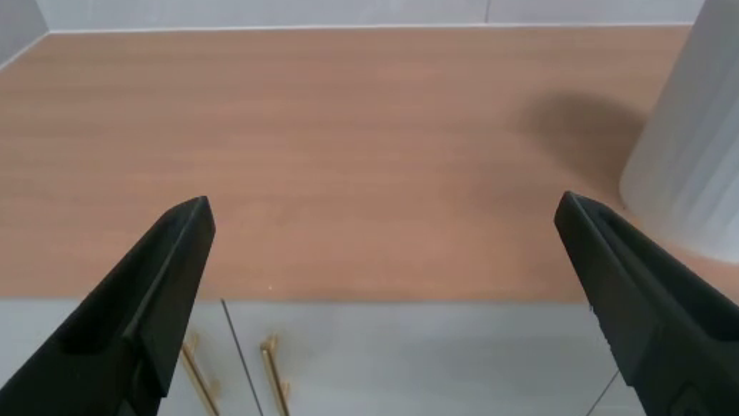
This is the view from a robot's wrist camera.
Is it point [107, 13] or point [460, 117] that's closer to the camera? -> point [460, 117]
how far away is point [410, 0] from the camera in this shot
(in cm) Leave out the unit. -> 82.8
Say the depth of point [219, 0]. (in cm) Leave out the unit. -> 82.5
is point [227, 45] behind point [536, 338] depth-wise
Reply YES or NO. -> YES
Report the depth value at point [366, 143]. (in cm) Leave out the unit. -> 57.3
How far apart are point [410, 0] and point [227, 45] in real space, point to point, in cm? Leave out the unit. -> 32.5
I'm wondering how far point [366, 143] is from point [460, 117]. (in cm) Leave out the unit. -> 13.4
